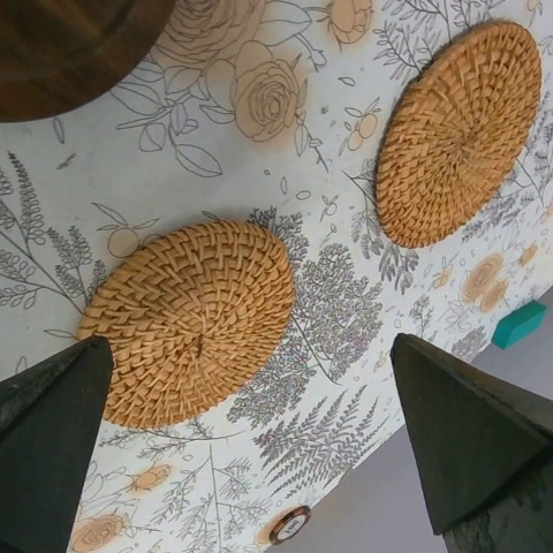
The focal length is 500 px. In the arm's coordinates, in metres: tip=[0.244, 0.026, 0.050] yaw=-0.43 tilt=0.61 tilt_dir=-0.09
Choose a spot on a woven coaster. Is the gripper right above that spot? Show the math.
Woven coaster: pixel (189, 308)
Spot straight below the gripper: (185, 270)
Error right in the picture ≈ -0.001 m
Error up in the picture ≈ -0.018 m
Picture right, in the arm's axes = (cos(yaw), sin(yaw)) = (cos(-0.43), sin(-0.43)) = (0.909, -0.417)
Picture up, in the arm's axes = (-sin(yaw), cos(yaw)) = (0.417, 0.909)
Move = error right × picture right + error up × picture up = -0.001 × (0.909, -0.417) + (-0.018) × (0.417, 0.909) = (-0.008, -0.016) m
Goal = tip + move = (0.244, 0.026) + (-0.008, -0.016) = (0.236, 0.010) m
Length of the move = √((-0.008)² + (-0.016)²) = 0.018 m
Lined up (within 0.02 m)? 0.018 < 0.02, so yes
